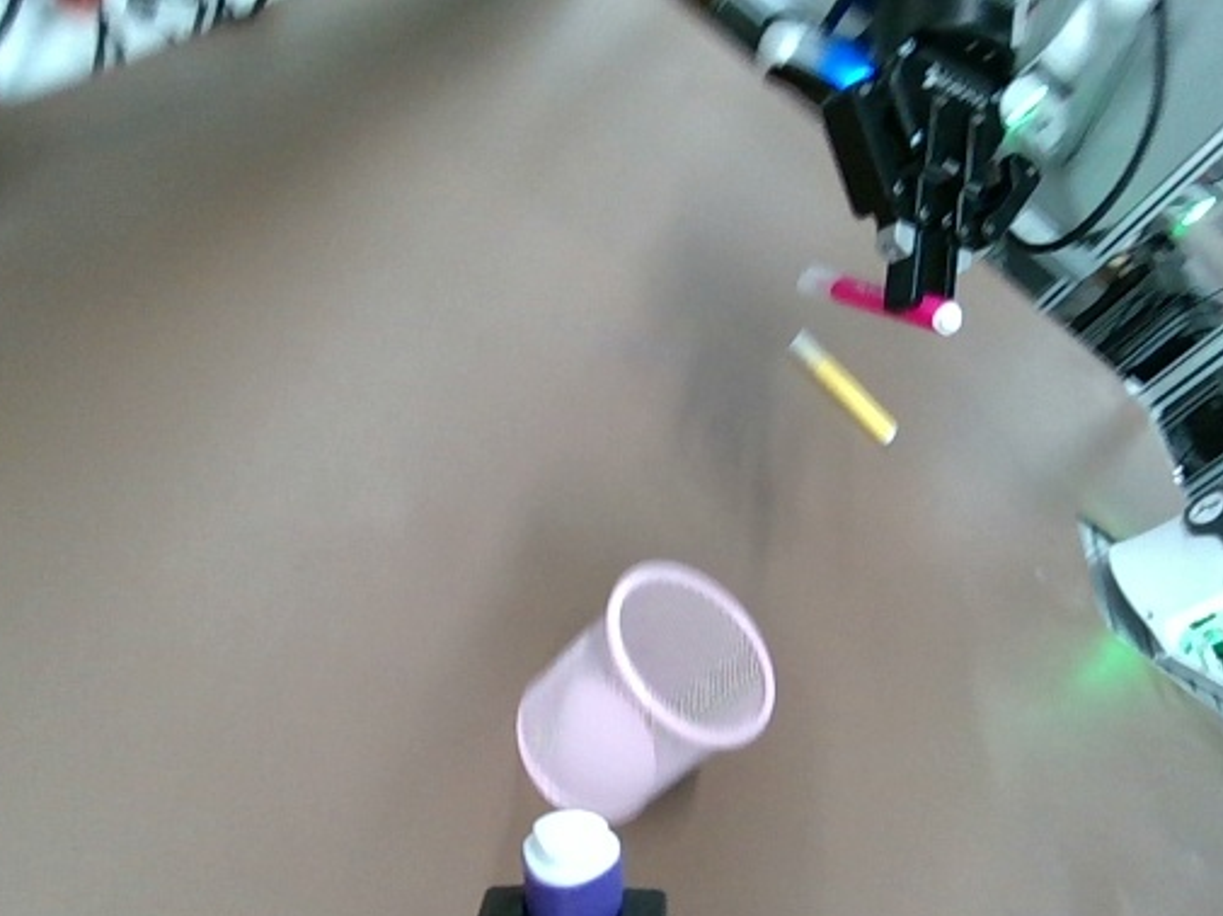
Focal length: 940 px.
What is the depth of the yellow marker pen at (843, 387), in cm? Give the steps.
Physical size ≈ 13.6 cm
Edge pixels: (794, 338), (894, 438)
Size in the image = √((894 - 794)² + (438 - 338)²) = 141 px
Distance = focal length × physical size / size in the image = 940 × 13.6 / 141 = 90.7 cm
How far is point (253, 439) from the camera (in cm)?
48.6
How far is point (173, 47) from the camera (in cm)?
65.0
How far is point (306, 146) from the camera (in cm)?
66.7
